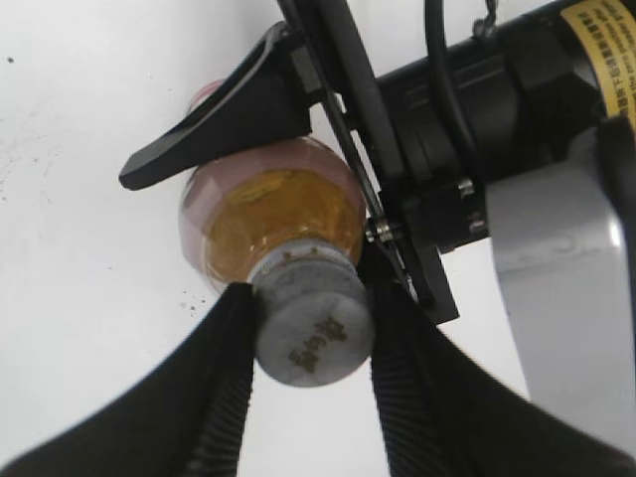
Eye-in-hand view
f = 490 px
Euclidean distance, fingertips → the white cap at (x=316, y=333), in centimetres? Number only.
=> 1.0
